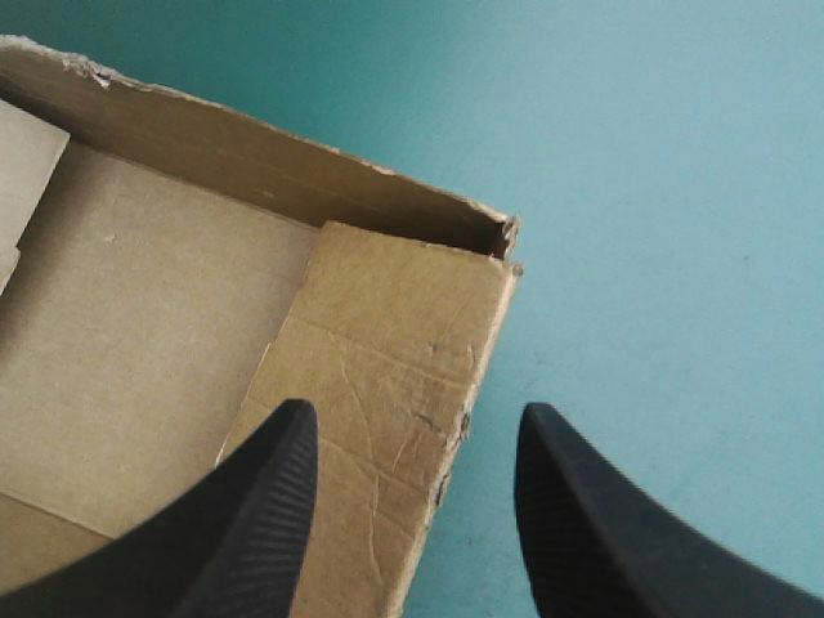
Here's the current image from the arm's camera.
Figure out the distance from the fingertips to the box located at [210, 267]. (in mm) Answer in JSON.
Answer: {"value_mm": 230}
